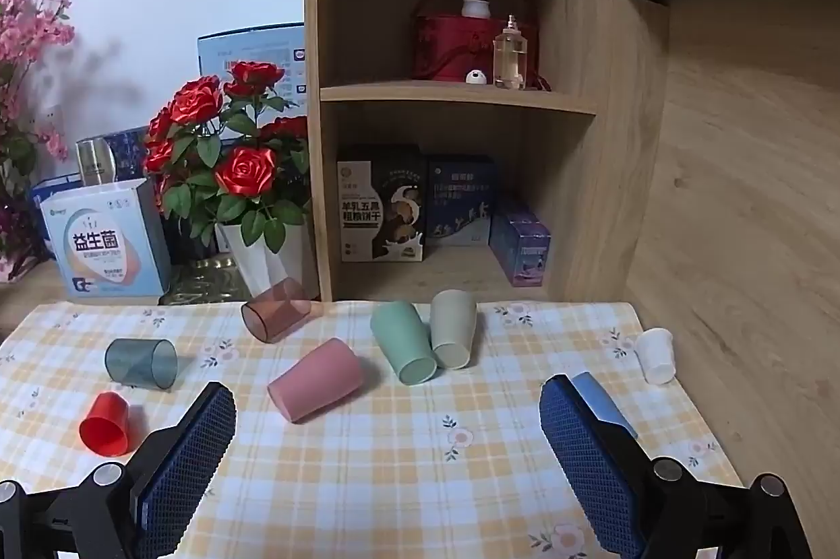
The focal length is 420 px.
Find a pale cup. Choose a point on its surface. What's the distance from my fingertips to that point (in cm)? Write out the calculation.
Where the fingertips would meet: pixel (386, 393), depth ≈ 12.9 cm
Pale cup: pixel (453, 326), depth ≈ 56.0 cm
Forward = object depth − fingertip depth = 56.0 − 12.9 = 43.1 cm
Right of the fingertips ≈ 9.4 cm
Down from the fingertips ≈ 2.9 cm
Straight-line distance = √(forward² + right² + down²) = √(43.1² + 9.4² + 2.9²) = 44.2 cm
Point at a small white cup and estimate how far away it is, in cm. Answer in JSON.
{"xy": [657, 355], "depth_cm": 50.1}
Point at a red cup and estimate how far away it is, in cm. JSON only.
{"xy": [106, 424], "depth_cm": 42.1}
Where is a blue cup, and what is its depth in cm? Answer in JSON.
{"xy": [603, 403], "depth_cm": 41.5}
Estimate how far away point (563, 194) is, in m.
0.680
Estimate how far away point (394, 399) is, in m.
0.518
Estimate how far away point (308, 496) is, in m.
0.389
